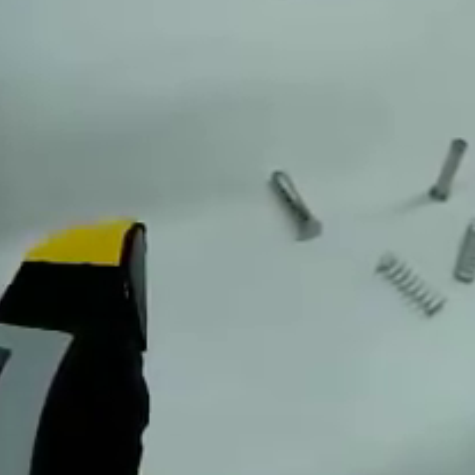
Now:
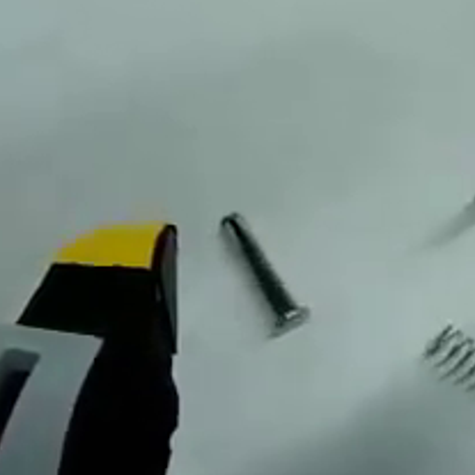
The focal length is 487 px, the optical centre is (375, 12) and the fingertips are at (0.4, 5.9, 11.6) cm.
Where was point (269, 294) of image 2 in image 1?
[297, 213]
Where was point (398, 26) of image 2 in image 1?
[404, 80]
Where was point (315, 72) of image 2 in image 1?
[338, 104]
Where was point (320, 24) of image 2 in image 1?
[347, 74]
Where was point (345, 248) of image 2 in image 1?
[341, 204]
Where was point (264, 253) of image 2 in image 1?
[294, 197]
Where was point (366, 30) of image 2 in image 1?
[379, 81]
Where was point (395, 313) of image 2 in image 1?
[363, 245]
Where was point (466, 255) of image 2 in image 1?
[417, 222]
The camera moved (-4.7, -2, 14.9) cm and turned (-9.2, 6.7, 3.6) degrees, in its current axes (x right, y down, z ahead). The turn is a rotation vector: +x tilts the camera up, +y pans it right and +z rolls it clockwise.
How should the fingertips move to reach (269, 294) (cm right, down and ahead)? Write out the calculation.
In image 1: (297, 213)
Lens distortion: too large to triangulate
Depth by eye ≈ 17.7 cm
Right of the camera ≈ -4.5 cm
Down from the camera ≈ 11.9 cm
Offset = (right, down, depth) - fingertips = (-4.5, 11.9, 17.7) - (0.4, 5.9, 11.6) = (-4.9, 6.0, 6.1) cm
Would closing now pinch that exact spot? no
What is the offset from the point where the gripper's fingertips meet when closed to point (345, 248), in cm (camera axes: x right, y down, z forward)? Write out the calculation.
In image 1: (341, 204)
Lens distortion: noticeable, but triangulation still works here
With the camera's turn undone = (341, 204) rotated by (9.2, -6.7, -3.6) degrees = (295, 124)
Parallax in y = 124 - 248 = -124 px
Pixels from centre = 124 - 12 = 112 px
Depth = (focal length · move down - pixels from centre · move ahead) / parallax = (487 · (-2) - 112 · 14.9) / (-124) = (-974 - 1668.8) / (-124) = -2642.8 / (-124) = 21.3 cm
Right of the camera ≈ -1.4 cm
Down from the camera ≈ 11.3 cm
Offset = (right, down, depth) - fingertips = (-1.4, 11.3, 21.3) - (0.4, 5.9, 11.6) = (-1.8, 5.4, 9.7) cm
Would closing now pinch that exact spot? no
